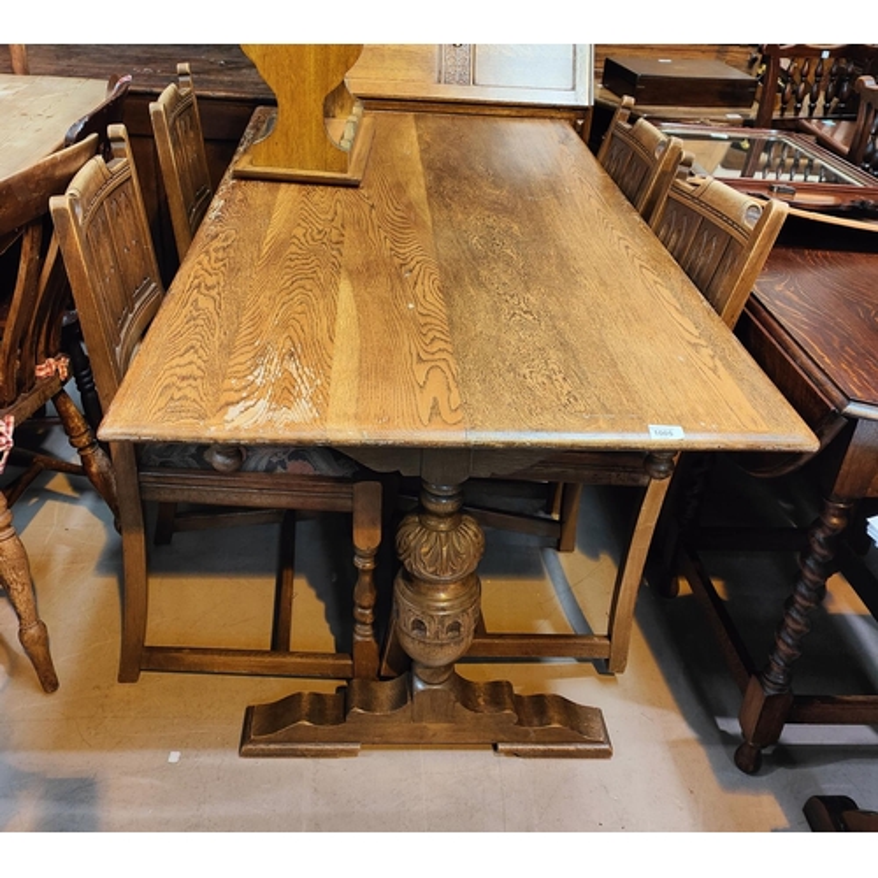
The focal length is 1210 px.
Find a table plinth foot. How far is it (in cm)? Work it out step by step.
Location: (425, 720)
Edge pixels: (246, 720), (604, 724)
Span in the image = √((604 − 246)² + (724 − 720)²) = 358 px
Actual span ≈ 58.6 cm
Distance from the camera = focal length × actual span ÷ span in the image = 1210 × 58.6 ÷ 358 = 198.1 cm
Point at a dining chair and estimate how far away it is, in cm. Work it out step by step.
Location: (204, 467)
Edge pixels: (72, 183), (309, 673)
Span in the image = √((309 − 72)² + (673 − 183)²) = 544 px
Actual span ≈ 85.1 cm
Distance from the camera = focal length × actual span ÷ span in the image = 1210 × 85.1 ÷ 544 = 189.3 cm
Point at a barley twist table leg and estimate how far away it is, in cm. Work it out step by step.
Location: (791, 640)
Edge pixels: (741, 770), (840, 499)
Span in the image = √((840 − 741)² + (770 − 499)²) = 289 px
Actual span ≈ 46.0 cm
Distance from the camera = focal length × actual span ÷ span in the image = 1210 × 46.0 ÷ 289 = 192.6 cm
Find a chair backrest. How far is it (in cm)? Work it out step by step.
Location: (107, 259)
Edge pixels: (107, 406), (111, 125)
Span in the image = √((111 − 107)² + (406 − 125)²) = 281 px
Actual span ≈ 42.4 cm
Distance from the camera = focal length × actual span ÷ span in the image = 1210 × 42.4 ÷ 281 = 182.6 cm
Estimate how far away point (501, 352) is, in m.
1.672
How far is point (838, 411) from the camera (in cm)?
170.5
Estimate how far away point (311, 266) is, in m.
1.854
